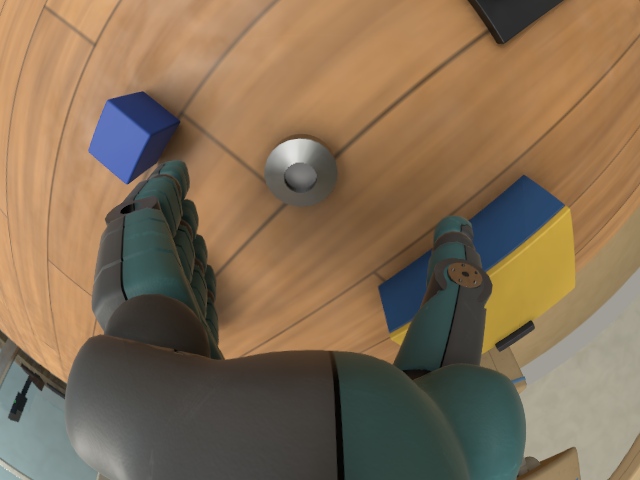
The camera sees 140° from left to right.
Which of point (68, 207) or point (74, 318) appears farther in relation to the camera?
point (74, 318)

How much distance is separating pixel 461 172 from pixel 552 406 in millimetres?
5738

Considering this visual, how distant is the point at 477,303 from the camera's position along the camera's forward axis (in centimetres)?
9.7

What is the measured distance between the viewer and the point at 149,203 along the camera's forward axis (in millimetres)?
88

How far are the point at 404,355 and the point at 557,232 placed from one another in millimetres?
214

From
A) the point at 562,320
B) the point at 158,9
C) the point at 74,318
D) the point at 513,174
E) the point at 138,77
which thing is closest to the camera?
the point at 158,9

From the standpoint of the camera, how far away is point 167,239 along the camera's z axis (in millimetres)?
69

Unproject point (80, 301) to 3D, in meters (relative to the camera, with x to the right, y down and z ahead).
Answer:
(-0.452, 0.116, 0.338)

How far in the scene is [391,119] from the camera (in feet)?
0.648

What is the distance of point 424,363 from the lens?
76 mm

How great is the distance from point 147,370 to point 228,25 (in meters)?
0.225

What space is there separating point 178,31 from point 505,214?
0.345 m

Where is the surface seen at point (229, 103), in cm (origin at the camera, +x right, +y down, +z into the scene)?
(-7.4, -11.2, 18.6)

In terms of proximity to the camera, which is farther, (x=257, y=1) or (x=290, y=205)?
(x=290, y=205)

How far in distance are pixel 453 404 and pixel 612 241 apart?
10.002 feet

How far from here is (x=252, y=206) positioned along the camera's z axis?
0.797 feet

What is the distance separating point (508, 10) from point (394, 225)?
0.245m

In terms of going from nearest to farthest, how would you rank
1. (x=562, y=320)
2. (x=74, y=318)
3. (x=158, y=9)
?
(x=158, y=9) → (x=74, y=318) → (x=562, y=320)

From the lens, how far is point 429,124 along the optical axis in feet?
0.652

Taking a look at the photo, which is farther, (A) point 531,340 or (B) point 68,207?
(A) point 531,340

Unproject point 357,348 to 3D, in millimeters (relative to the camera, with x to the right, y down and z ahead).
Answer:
(60, 174, 392)

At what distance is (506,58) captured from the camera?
15.5cm

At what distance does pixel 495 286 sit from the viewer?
20.7 centimetres
